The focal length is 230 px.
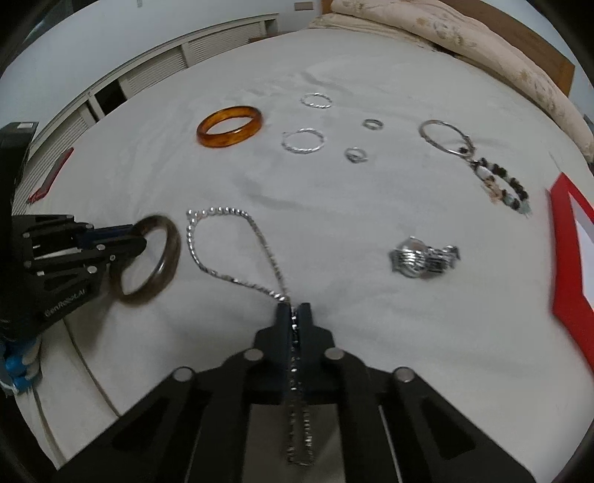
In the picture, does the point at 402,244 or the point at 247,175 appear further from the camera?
the point at 247,175

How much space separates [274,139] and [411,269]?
16.2cm

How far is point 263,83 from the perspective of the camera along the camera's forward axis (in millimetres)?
289

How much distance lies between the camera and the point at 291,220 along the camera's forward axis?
146 millimetres

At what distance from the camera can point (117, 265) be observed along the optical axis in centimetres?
13.9

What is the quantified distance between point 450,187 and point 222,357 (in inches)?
8.02

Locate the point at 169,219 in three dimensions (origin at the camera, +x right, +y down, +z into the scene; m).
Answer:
(-0.096, -0.024, 0.158)

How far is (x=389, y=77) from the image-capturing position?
292 millimetres

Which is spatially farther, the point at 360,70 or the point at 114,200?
the point at 360,70

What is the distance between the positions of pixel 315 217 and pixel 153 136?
0.877ft

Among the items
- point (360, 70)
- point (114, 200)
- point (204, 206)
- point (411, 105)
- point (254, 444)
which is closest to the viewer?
point (254, 444)

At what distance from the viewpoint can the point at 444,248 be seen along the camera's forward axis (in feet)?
0.412

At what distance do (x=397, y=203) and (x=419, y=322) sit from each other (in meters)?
0.082

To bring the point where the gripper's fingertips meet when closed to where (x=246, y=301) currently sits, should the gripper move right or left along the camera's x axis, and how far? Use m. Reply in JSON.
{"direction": "left", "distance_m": 0.027}

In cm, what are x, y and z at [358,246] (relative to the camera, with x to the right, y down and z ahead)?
(3.8, -0.2, 13.2)

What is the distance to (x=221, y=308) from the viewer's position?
120mm

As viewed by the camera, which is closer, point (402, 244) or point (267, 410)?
point (267, 410)

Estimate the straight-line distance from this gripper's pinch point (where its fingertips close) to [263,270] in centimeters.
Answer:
3.1

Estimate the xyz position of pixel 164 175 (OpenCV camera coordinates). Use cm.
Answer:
(-12.6, -7.2, 18.8)

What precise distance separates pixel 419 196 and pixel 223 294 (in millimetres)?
150

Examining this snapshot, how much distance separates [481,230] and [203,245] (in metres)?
0.202

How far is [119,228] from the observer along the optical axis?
0.150 meters

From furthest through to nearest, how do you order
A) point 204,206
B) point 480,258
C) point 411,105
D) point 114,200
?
point 411,105, point 114,200, point 204,206, point 480,258

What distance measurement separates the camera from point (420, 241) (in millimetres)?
129

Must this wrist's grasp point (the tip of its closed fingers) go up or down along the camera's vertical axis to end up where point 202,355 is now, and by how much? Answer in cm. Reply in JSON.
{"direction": "down", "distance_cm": 2.0}

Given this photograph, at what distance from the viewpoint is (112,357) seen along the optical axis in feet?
0.344

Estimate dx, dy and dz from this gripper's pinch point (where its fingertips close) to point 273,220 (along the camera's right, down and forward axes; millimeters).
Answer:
(-14, -56, 18)
